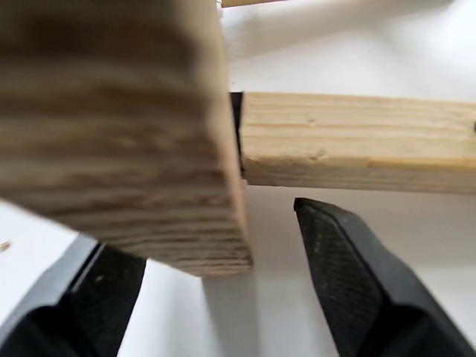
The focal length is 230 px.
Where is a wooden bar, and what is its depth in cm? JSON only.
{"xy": [306, 140], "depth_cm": 7.8}
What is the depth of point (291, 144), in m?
0.077
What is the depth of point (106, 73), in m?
0.026
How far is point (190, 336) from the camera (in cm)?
8.5
